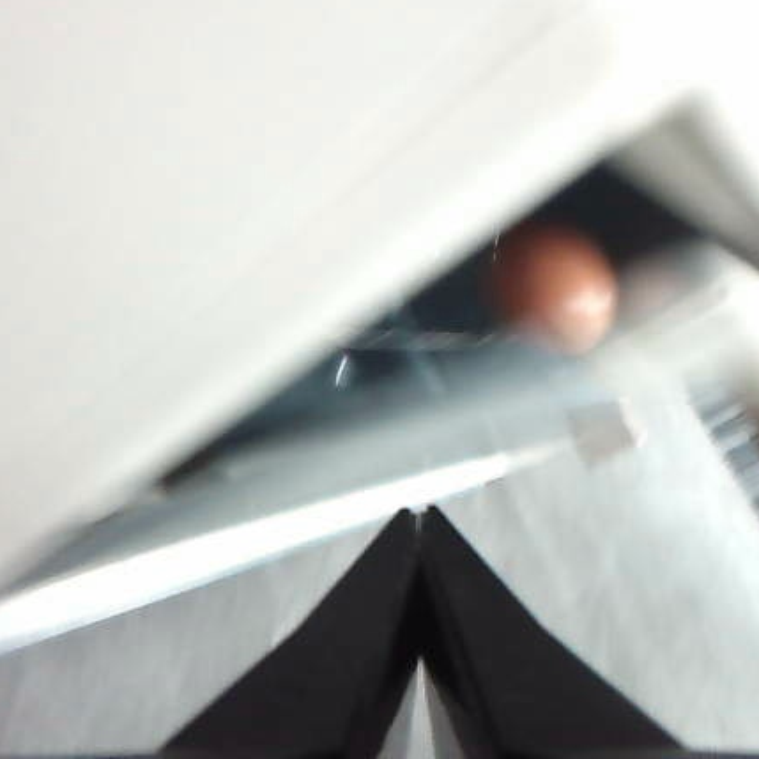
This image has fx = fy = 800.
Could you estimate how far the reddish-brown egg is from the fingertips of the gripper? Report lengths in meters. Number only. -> 0.191
